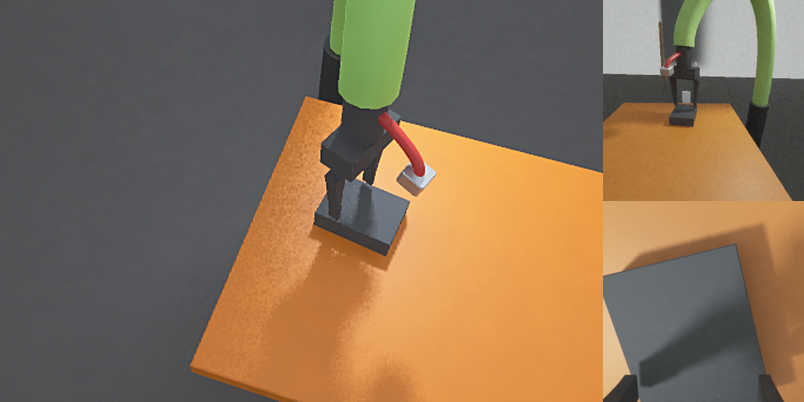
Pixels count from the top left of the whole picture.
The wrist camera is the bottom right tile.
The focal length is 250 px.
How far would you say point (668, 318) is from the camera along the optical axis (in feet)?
0.510

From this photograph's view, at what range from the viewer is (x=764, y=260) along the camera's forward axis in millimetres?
174

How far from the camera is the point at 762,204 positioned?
0.544 feet

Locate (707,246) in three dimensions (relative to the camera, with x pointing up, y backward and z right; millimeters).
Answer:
(39, -176, 3)

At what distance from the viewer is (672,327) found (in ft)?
0.514

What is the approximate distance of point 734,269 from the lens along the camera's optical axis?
0.144m

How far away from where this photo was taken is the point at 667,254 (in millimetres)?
181

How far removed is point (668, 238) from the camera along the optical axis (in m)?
0.179

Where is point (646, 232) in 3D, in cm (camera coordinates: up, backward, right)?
(4.9, -18.0, -4.0)

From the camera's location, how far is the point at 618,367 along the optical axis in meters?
0.205

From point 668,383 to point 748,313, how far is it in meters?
0.070

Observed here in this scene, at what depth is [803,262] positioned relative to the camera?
0.560 feet

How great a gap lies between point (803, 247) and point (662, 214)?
0.102 m

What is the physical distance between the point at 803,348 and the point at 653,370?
0.366ft

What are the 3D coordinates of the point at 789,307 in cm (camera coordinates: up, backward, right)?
(-0.4, -17.9, 6.4)

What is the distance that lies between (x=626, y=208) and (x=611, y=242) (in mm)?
26
